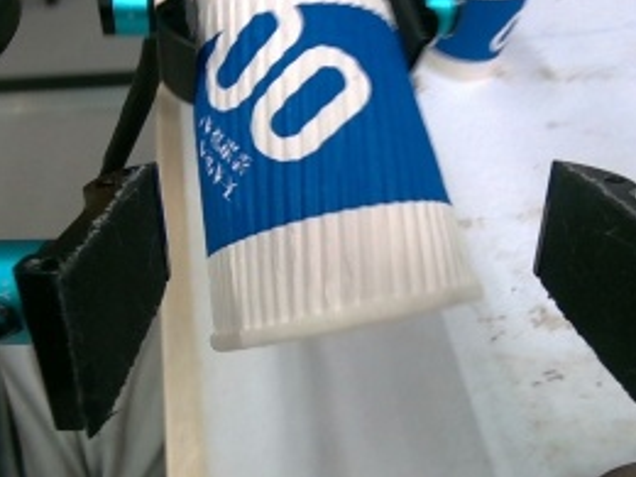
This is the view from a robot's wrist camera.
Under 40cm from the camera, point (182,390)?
yes

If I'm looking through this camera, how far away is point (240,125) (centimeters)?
11.8

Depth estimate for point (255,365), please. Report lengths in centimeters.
25.1

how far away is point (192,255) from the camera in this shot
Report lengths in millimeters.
291

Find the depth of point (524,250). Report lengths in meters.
0.298

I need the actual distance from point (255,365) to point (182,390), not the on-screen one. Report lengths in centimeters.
3.5

